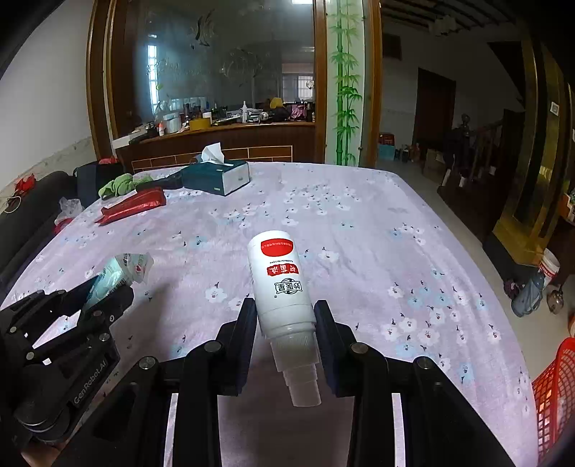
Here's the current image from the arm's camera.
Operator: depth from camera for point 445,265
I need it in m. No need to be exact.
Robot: Approximately 0.25 metres.
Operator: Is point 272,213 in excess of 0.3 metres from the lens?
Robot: Yes.
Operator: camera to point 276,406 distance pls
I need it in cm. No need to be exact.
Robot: Approximately 14 centimetres.
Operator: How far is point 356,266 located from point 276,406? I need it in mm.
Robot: Approximately 186 millimetres.
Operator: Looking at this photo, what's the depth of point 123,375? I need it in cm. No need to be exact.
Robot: Approximately 14 centimetres.
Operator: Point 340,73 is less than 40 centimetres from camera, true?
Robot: No.
